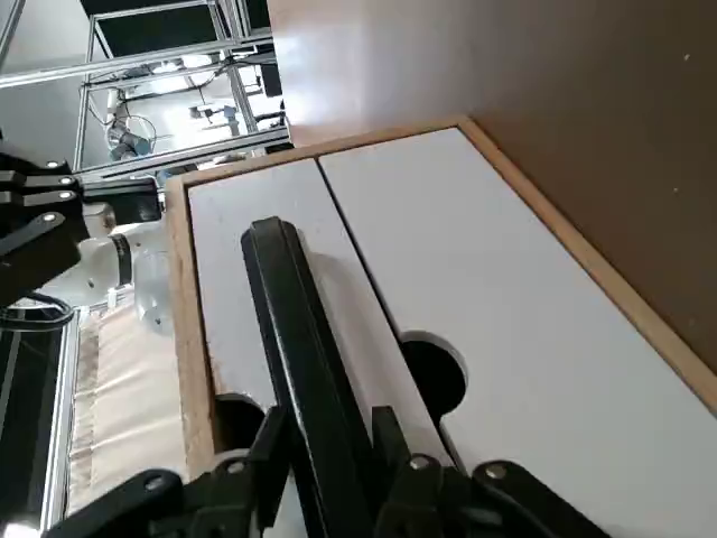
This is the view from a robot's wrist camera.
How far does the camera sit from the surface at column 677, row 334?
about 18.5 centimetres
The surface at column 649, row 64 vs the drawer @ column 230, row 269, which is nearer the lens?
the surface at column 649, row 64
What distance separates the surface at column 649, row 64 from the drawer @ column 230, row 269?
about 20.0 centimetres
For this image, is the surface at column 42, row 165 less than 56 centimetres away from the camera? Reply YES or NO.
YES
